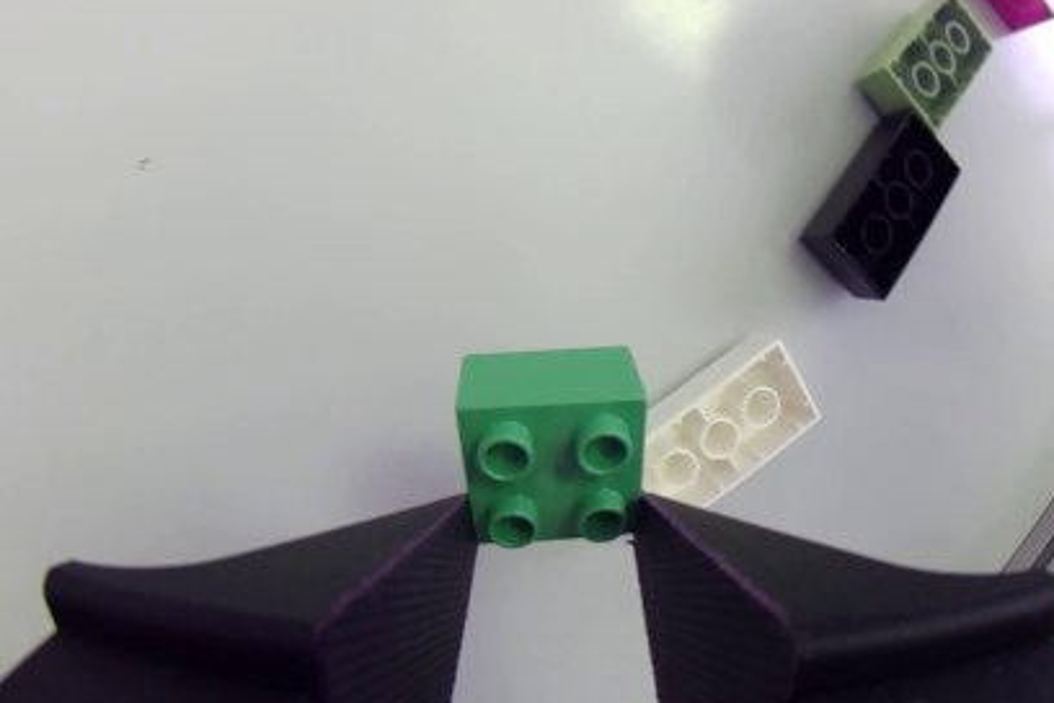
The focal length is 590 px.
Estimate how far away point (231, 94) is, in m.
0.163
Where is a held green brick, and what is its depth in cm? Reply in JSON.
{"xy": [551, 435], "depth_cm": 10.1}
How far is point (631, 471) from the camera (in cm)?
10.4
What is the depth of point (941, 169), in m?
0.168
